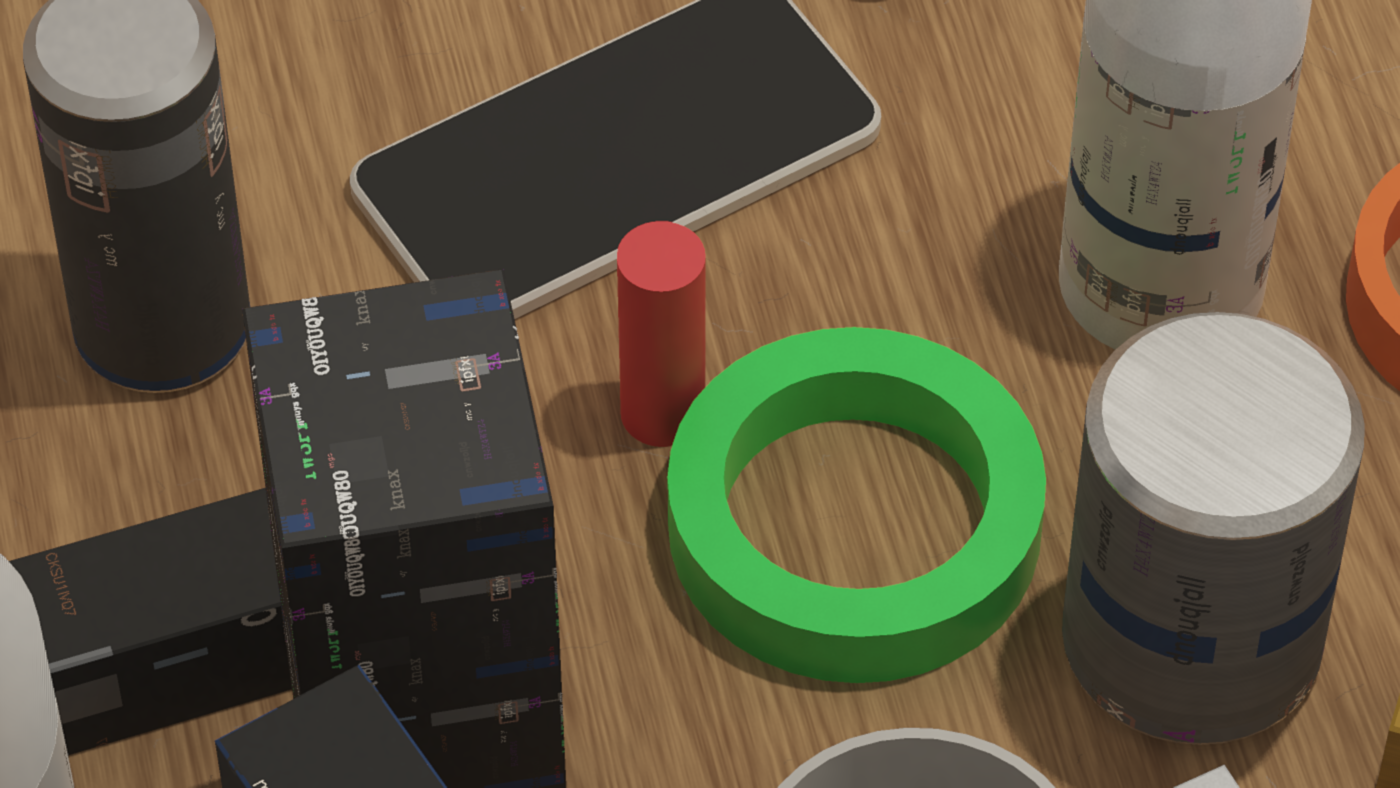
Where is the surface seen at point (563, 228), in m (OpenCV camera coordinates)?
(-0.041, -0.050, 1.403)

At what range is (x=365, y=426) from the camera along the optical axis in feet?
3.67

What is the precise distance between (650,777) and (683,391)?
0.387 feet

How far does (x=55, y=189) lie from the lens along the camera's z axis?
4.304 ft

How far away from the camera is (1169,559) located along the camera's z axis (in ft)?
4.04

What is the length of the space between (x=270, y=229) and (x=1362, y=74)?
1.121 feet

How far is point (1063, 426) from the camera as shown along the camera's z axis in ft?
4.50

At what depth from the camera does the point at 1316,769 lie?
1.30m

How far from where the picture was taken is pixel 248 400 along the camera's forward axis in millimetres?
1376

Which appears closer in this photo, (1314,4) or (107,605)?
(107,605)

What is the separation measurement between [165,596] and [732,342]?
0.663 feet

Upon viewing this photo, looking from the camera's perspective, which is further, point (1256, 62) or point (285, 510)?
point (1256, 62)

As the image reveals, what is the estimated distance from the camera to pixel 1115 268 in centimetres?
135.7

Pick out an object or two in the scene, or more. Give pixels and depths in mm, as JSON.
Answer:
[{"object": "cylinder", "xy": [660, 328], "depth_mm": 1319}]

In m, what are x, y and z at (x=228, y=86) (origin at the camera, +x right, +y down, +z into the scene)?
(-0.146, -0.095, 1.447)

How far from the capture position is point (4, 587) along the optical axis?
109.5 cm

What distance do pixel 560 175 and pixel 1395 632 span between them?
0.29 m

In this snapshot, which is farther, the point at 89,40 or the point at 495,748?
the point at 89,40
